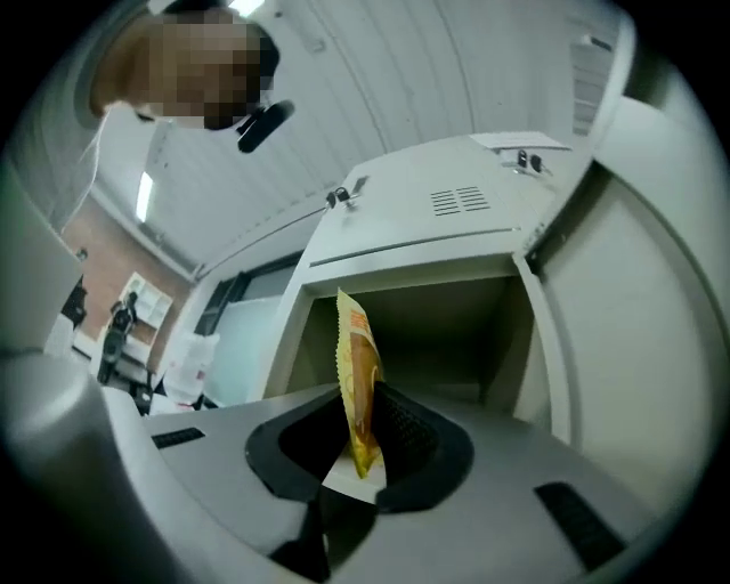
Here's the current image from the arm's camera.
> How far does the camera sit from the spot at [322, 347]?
11.5 in
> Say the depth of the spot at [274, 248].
80.6 in
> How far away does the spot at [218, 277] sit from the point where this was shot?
112.8 in
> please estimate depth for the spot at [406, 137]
42.7 in
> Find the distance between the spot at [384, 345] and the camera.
19.8 in
